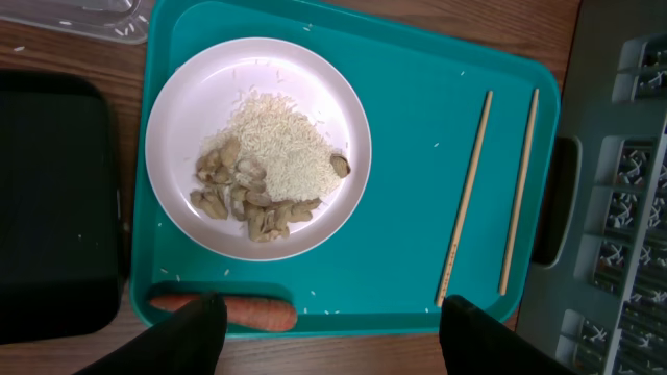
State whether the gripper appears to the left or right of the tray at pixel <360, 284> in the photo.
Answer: Left.
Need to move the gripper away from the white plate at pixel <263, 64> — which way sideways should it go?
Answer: Right.
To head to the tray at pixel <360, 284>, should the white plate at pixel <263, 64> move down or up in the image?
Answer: Down.
